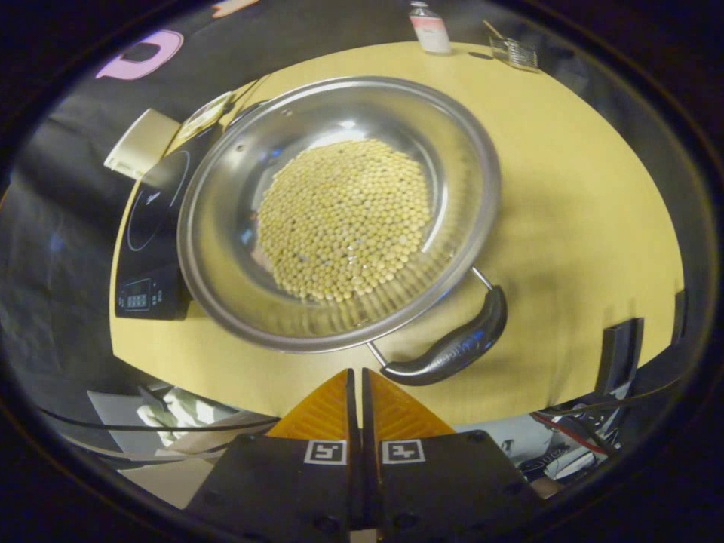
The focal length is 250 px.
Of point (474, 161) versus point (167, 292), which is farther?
point (167, 292)

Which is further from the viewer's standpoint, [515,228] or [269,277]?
[269,277]

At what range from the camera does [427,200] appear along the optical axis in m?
0.209

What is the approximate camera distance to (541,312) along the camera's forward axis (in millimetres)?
164

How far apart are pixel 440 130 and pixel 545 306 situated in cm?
19.5

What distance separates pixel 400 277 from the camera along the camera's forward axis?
19.9cm

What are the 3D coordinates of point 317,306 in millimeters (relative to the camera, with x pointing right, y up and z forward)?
(-40, -35, 210)

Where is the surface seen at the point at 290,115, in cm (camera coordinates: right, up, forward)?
(-7.9, 20.6, 21.5)

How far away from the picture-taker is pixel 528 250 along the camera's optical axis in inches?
6.94

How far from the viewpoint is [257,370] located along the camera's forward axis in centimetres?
22.4

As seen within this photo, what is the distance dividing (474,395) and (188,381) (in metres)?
0.369

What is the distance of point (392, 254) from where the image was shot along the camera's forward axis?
20.9 centimetres

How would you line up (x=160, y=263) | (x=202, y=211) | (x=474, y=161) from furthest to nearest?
(x=160, y=263) > (x=202, y=211) > (x=474, y=161)

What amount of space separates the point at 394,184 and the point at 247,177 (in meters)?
0.174

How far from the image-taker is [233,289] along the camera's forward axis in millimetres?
208

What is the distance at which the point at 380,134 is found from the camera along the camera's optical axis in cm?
22.9

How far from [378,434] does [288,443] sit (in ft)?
0.116

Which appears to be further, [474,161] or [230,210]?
[230,210]

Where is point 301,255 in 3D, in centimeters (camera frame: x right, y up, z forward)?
(-6.1, 1.9, 23.6)

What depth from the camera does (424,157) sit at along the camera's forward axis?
0.208 meters

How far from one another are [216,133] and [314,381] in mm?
441

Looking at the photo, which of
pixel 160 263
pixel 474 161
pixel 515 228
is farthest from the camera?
pixel 160 263

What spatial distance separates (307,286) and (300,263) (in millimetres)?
29
